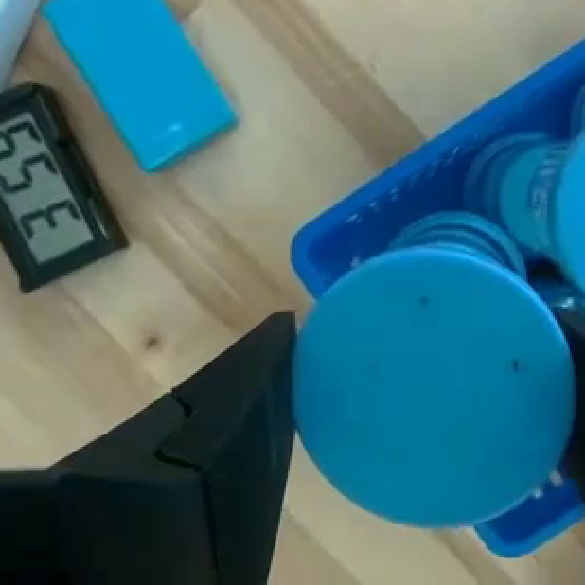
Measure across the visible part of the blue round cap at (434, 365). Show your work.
Physical size ≈ 4.4 cm
Edge pixels: (434, 247), (434, 527)
Apparent size = 527 − 247 = 280 px
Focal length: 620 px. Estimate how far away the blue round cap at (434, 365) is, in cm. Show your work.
Depth = focal length × physical size / apparent size = 620 × 4.4 / 280 = 9.7 cm
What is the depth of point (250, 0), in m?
0.213
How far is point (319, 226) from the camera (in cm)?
16.4
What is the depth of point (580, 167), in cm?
12.3
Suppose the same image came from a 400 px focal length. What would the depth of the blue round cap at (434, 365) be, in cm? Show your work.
Depth = focal length × physical size / apparent size = 400 × 4.4 / 280 = 6.3 cm
